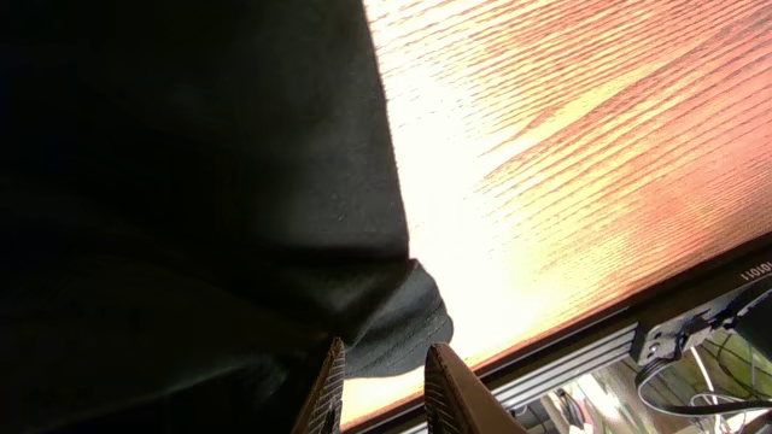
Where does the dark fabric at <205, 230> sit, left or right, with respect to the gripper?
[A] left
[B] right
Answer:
A
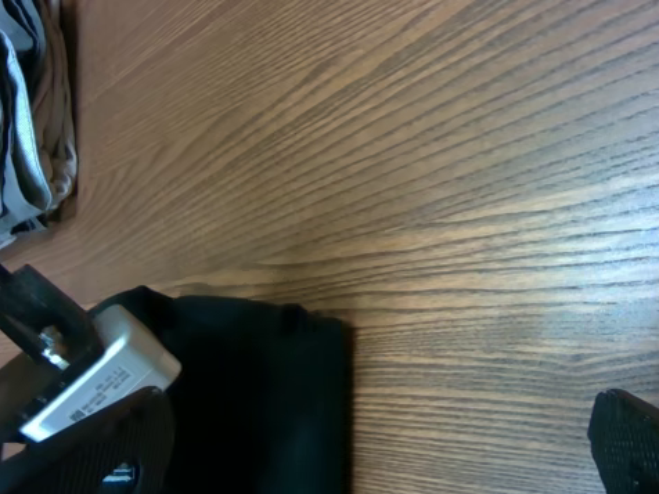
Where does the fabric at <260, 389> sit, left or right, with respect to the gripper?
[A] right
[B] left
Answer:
B
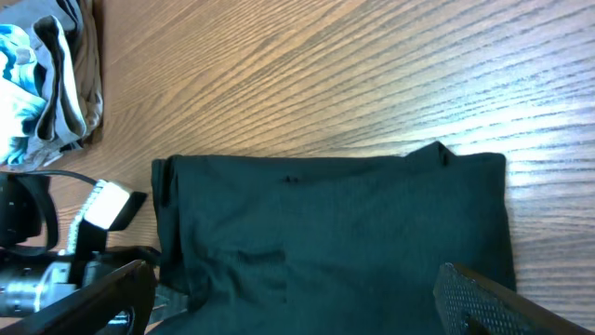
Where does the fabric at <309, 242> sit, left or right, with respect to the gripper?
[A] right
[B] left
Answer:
A
